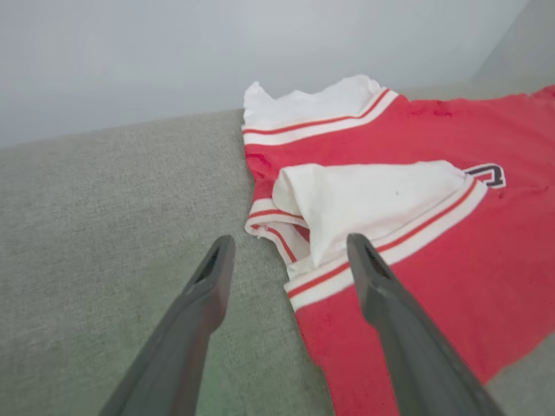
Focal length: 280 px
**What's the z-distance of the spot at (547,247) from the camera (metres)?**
Approx. 0.193 m.

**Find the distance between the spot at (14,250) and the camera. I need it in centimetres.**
Approx. 17.3 cm.

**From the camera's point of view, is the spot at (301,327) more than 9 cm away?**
Yes.

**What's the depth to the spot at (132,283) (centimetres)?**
Approx. 16.9 cm.

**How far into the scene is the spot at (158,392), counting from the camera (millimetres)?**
Approx. 57 mm.

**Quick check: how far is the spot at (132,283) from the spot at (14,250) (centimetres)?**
Approx. 7.6 cm.

